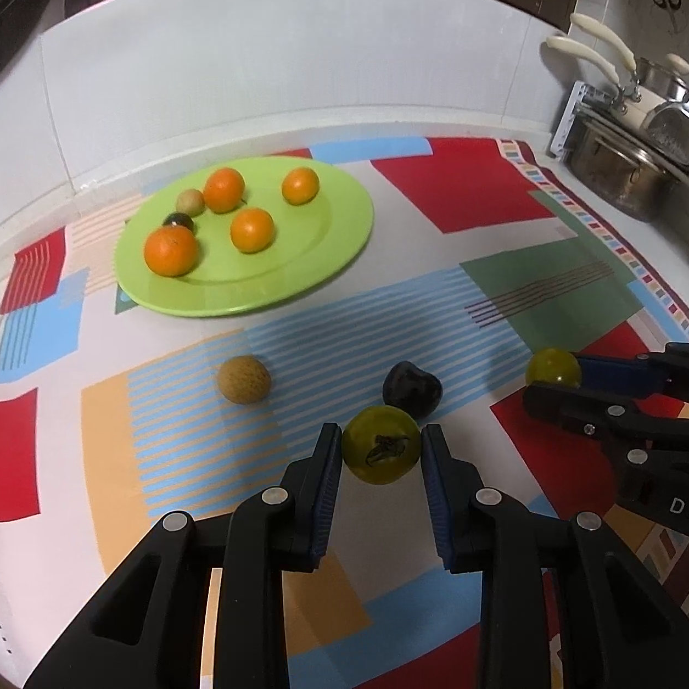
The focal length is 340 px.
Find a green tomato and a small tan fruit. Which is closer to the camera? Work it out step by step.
Green tomato: pixel (383, 440), depth ~ 10.6 cm
Small tan fruit: pixel (242, 377), depth ~ 15.6 cm
Depths: 10.6 < 15.6
Closer: green tomato
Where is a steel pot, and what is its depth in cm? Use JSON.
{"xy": [618, 169], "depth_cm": 36.5}
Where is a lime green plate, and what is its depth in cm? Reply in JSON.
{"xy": [319, 236], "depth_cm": 24.4}
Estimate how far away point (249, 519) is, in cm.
6.6
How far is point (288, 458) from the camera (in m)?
0.157
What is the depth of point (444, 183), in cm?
33.5
